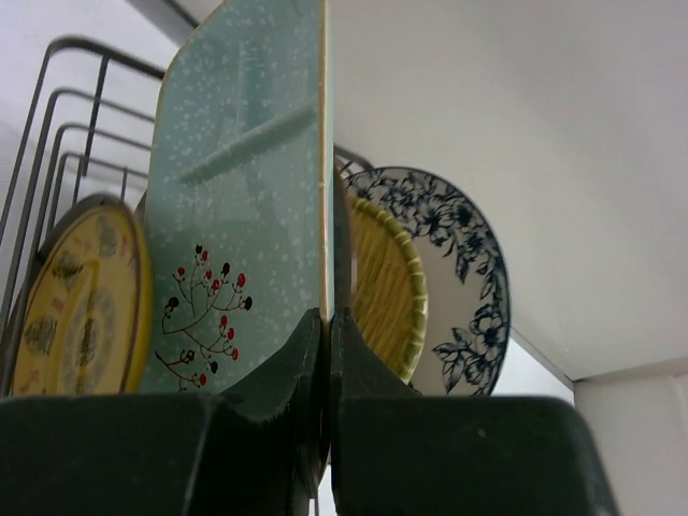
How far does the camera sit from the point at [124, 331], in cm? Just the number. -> 18.3
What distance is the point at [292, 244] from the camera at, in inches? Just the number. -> 6.6
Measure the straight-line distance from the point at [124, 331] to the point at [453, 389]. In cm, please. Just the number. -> 18.1
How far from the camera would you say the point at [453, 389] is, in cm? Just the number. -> 25.4
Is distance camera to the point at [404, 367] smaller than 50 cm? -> Yes
